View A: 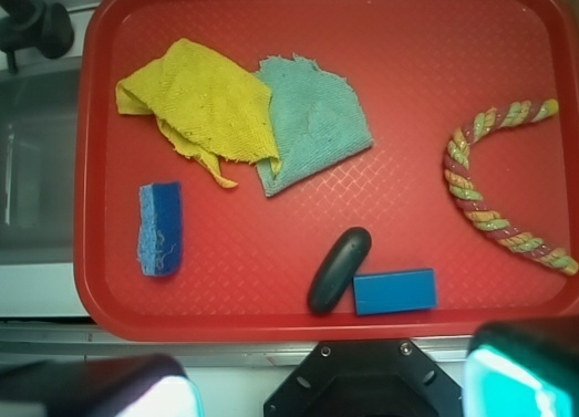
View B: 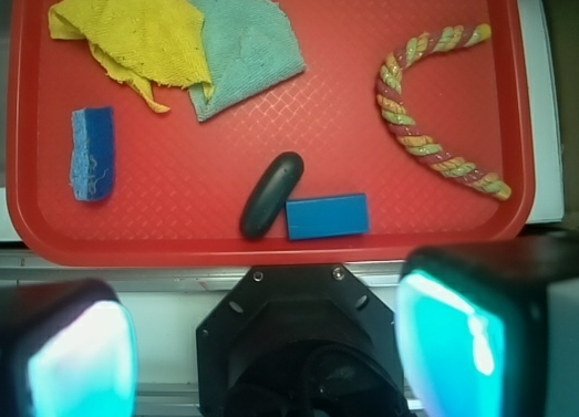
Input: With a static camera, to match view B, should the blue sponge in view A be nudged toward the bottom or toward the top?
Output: Toward the top.
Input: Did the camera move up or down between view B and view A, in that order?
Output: Up.
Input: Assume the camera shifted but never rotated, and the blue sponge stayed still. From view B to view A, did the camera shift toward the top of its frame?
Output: Yes.
